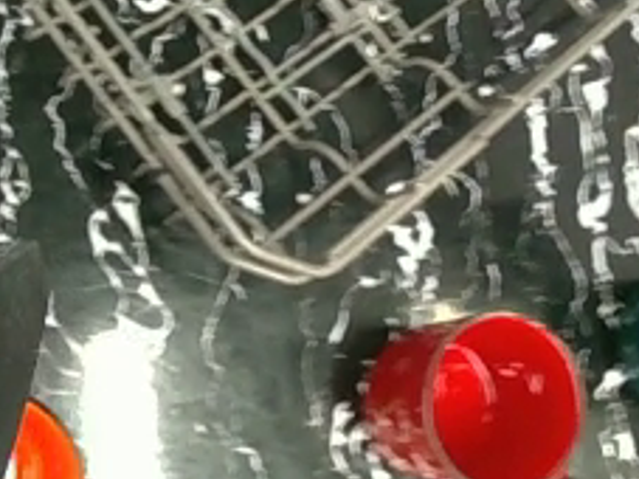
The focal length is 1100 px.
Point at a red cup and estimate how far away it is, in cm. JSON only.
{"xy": [474, 401], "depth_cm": 60.6}
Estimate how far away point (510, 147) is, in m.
0.664
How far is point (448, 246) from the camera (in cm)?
63.4
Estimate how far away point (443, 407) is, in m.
0.606
